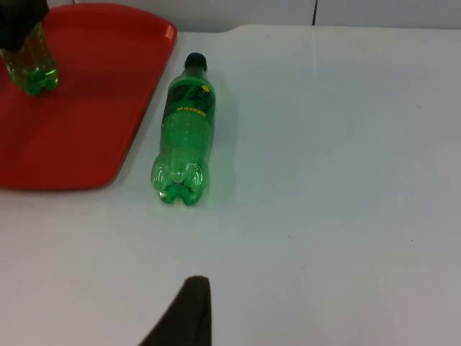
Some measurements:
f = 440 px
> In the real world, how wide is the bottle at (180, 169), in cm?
approximately 5.9 centimeters
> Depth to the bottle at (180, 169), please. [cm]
approximately 46.2 centimeters
